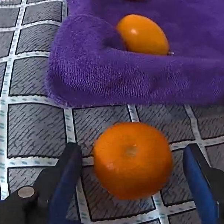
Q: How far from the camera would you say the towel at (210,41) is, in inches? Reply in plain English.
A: The towel at (210,41) has a depth from the camera of 8.6 in.
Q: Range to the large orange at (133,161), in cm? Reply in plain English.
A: The z-distance from the camera to the large orange at (133,161) is 9.7 cm.
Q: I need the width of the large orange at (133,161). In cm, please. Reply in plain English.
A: Width-wise, the large orange at (133,161) comes in at 3.7 cm.
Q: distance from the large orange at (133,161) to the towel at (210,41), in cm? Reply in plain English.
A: The large orange at (133,161) and the towel at (210,41) are 16.7 cm apart.
